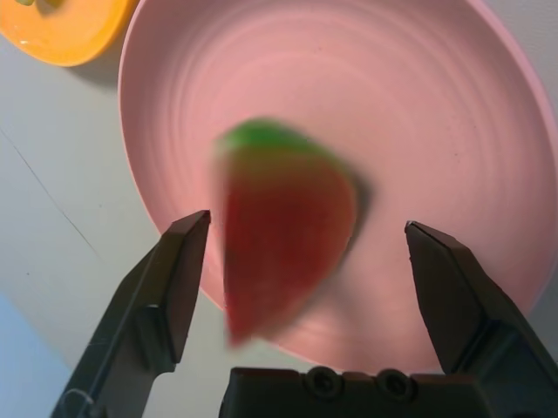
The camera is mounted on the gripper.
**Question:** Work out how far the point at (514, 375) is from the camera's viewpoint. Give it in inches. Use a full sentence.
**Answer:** Looking through the camera, the point at (514, 375) is about 2.9 inches away.

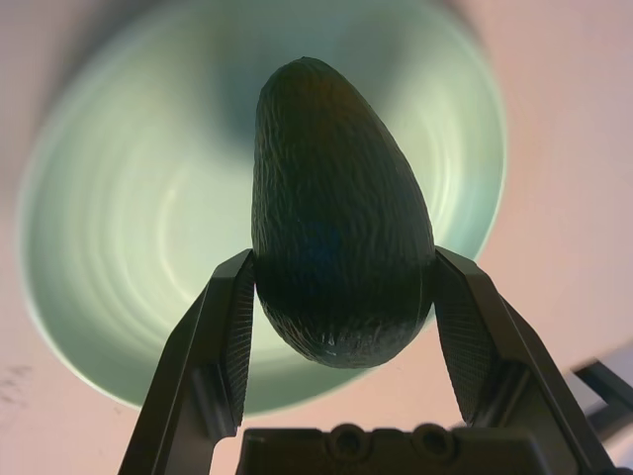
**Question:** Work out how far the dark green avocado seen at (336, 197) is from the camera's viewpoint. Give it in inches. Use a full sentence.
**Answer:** Looking through the camera, the dark green avocado seen at (336, 197) is about 3.8 inches away.

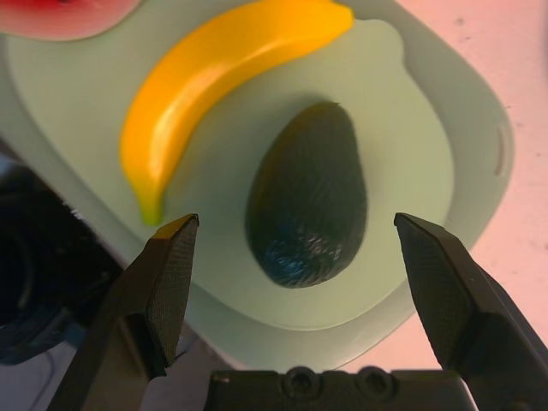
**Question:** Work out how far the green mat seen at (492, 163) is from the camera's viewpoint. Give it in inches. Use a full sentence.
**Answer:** Looking through the camera, the green mat seen at (492, 163) is about 7.5 inches away.

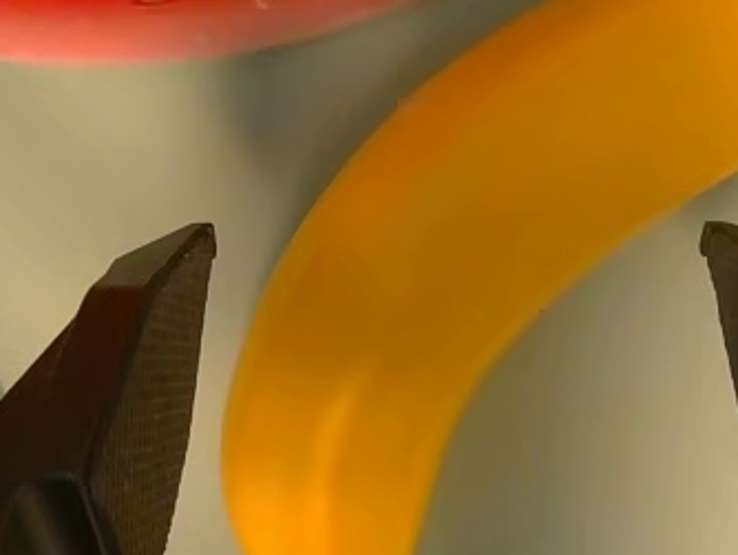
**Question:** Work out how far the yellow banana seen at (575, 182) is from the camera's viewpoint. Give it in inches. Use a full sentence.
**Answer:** Looking through the camera, the yellow banana seen at (575, 182) is about 5.0 inches away.

